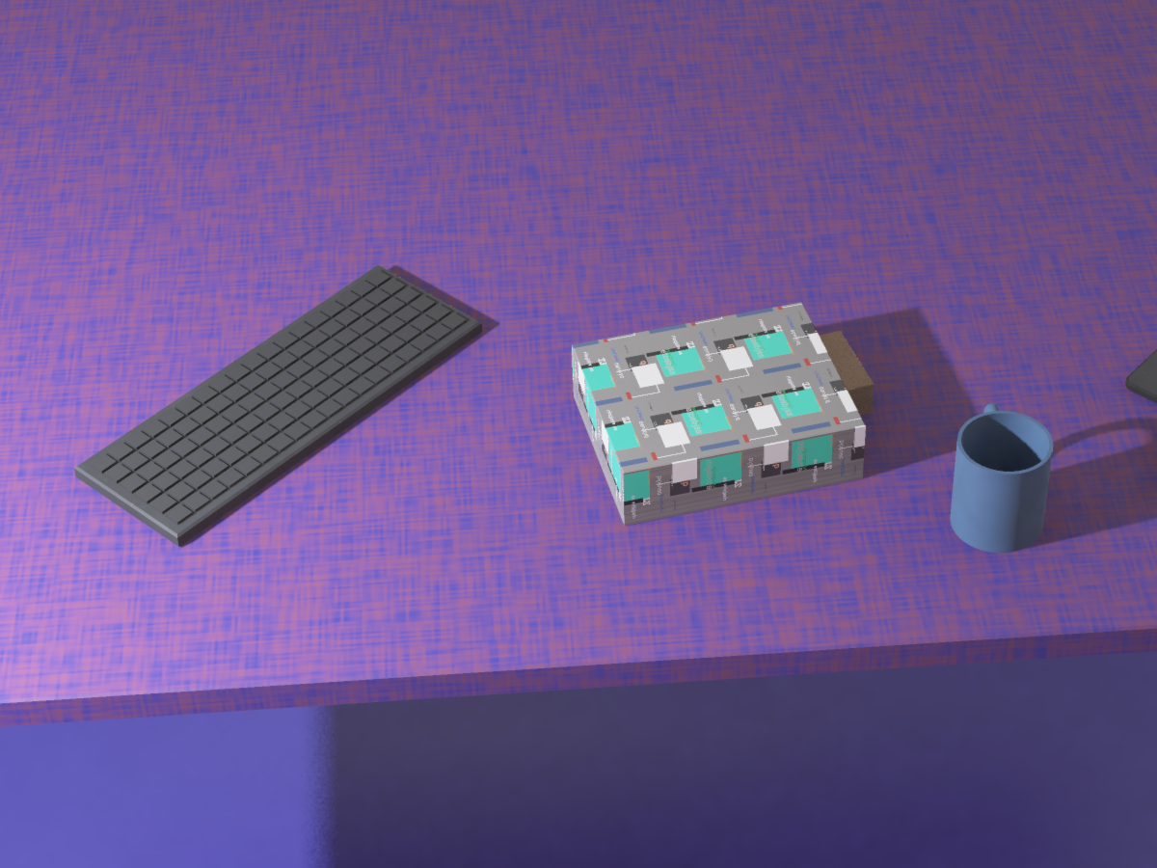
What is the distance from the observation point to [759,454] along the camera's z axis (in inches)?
82.95

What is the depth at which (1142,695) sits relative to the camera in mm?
2971

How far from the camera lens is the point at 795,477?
213.5cm

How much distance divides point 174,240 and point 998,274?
760mm

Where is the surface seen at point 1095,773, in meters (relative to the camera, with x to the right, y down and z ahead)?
(0.574, 0.376, 2.888)

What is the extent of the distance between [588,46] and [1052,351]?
2.095 ft

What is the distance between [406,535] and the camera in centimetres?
212.0

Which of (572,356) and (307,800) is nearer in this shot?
(572,356)

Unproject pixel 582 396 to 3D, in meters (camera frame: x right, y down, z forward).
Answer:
(0.004, -0.031, 2.198)

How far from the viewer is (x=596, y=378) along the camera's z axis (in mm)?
2169

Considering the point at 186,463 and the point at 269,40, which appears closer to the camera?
the point at 186,463

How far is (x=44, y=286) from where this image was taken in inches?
93.62

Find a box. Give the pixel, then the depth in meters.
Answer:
[716, 413], 2.132 meters

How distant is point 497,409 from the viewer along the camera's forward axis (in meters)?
2.234

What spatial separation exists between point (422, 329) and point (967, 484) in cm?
51.9

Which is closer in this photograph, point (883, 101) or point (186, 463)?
point (186, 463)

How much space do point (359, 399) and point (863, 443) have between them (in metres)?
0.433

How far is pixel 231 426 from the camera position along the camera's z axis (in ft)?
7.220
